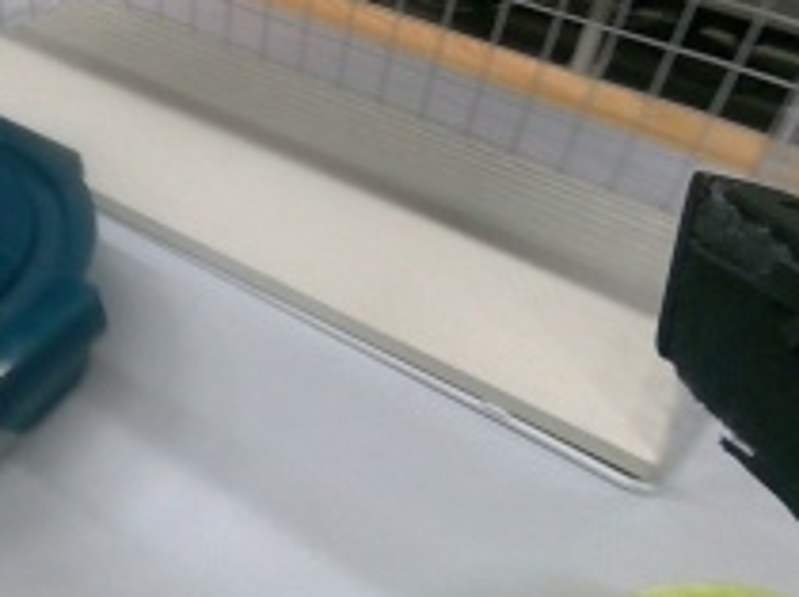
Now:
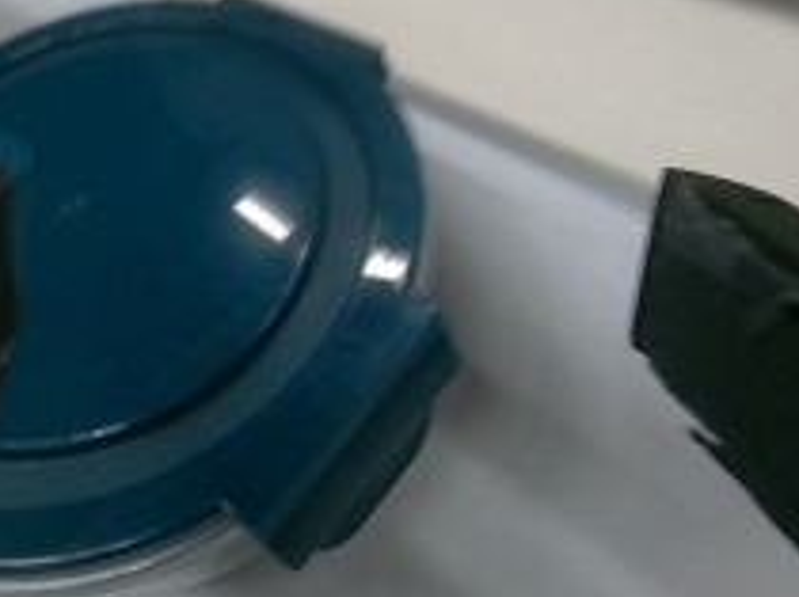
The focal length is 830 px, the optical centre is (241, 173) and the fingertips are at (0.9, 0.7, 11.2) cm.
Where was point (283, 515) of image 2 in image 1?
out of view
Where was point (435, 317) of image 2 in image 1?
[96, 297]
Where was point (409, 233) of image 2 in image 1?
[84, 256]
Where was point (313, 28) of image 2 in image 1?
[42, 139]
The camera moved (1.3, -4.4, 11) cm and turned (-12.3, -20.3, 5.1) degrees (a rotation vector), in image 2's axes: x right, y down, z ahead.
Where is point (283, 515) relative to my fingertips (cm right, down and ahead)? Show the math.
In image 1: out of view, so can't triangulate
Estimated depth ≈ 13.0 cm
Right of the camera = (x - centre x) * depth / focal length = (283 - 241) * 13.0 / 830 = 0.7 cm
Down from the camera = (y - centre y) * depth / focal length = (515 - 173) * 13.0 / 830 = 5.4 cm
From the fingertips = (right, down, depth) - fingertips = (0.7, 5.4, 13.0) - (0.9, 0.7, 11.2) = (-0.2, 4.7, 1.8) cm
Between the fingers? no
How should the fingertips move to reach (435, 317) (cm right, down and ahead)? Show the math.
In image 1: (96, 297)
Lens distortion: small
With the camera's turn undone = (96, 297) rotated by (12.3, 20.3, -5.1) degrees = (397, 115)
Parallax in y = 115 - 317 = -202 px
Pixels from centre = 115 - 173 = -58 px
Depth = (focal length * move down - pixels from centre * move ahead) / parallax = (830 * (-4.4) - (-58) * 11) / (-202) = (-3652 - (-638)) / (-202) = -3014 / (-202) = 14.9 cm
Right of the camera = (x - centre x) * depth / focal length = (435 - 241) * 14.9 / 830 = 3.5 cm
Down from the camera = (y - centre y) * depth / focal length = (317 - 173) * 14.9 / 830 = 2.6 cm
From the fingertips = (right, down, depth) - fingertips = (3.5, 2.6, 14.9) - (0.9, 0.7, 11.2) = (2.6, 1.9, 3.7) cm
Between the fingers? no
